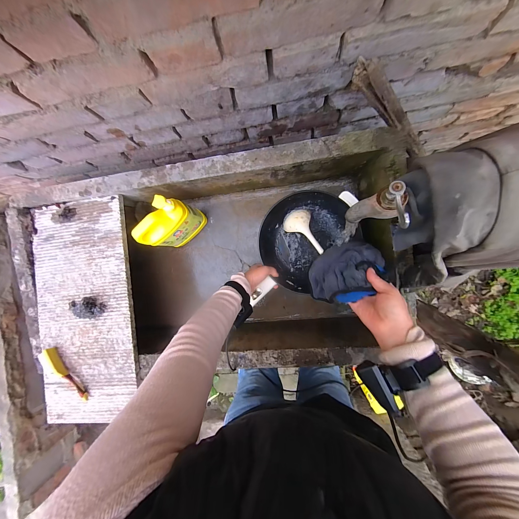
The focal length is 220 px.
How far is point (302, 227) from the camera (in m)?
0.601
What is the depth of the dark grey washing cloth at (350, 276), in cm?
45.4
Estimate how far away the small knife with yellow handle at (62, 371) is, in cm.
58.9
